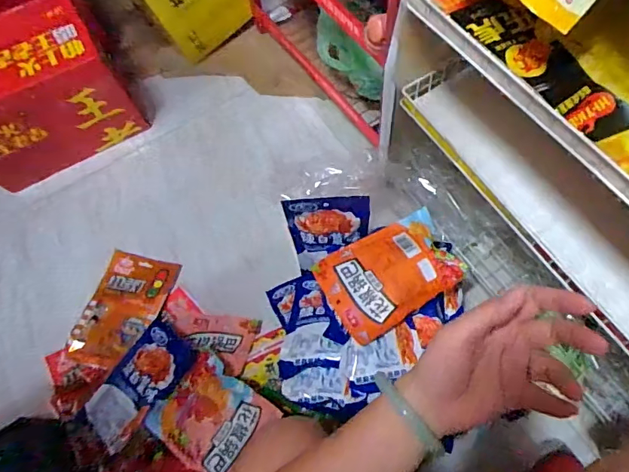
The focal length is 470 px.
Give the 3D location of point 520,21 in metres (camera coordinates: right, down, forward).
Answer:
(0.243, -0.254, 0.539)

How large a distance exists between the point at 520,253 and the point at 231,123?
0.681 m

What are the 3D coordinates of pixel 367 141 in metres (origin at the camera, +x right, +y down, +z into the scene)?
(0.121, -0.215, 1.060)

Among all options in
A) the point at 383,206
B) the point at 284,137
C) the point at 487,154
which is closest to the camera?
the point at 487,154

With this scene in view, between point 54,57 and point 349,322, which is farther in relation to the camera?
point 54,57

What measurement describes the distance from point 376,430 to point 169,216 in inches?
33.91

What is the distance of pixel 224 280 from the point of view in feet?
3.275

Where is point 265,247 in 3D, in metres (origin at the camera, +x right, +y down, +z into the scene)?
(-0.106, 0.026, 1.047)

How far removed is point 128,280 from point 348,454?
761 millimetres

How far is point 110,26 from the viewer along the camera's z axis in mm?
1189

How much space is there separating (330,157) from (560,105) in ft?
2.100

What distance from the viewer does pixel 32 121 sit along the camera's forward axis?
96.7 centimetres

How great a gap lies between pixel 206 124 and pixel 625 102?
0.860 meters

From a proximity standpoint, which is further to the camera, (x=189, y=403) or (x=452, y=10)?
(x=189, y=403)

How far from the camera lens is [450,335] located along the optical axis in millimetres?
322

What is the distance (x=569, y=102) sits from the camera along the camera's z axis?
48.8cm

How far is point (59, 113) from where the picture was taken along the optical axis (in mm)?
1017

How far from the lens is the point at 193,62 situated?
118.2 centimetres

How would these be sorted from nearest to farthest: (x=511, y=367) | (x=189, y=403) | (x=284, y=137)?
(x=511, y=367) < (x=189, y=403) < (x=284, y=137)

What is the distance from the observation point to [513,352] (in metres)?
0.348

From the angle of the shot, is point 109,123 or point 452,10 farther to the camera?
point 109,123

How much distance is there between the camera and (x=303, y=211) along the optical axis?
79.0cm

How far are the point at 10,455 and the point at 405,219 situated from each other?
759mm
